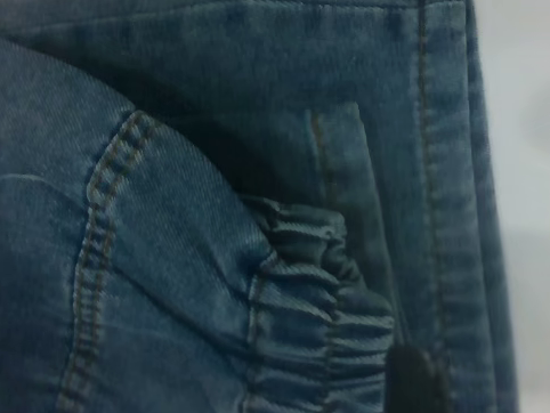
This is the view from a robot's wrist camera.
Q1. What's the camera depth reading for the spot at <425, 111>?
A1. 27.4 centimetres

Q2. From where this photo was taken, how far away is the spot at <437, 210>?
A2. 27.2 centimetres

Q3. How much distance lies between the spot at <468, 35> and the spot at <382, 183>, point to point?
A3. 6.7 centimetres

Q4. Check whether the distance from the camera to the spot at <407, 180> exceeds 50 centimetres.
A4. nope

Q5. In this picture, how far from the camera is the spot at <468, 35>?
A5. 27.1 centimetres

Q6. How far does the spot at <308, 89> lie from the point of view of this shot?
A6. 27.9 centimetres

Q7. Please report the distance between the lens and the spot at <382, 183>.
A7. 27.2 centimetres

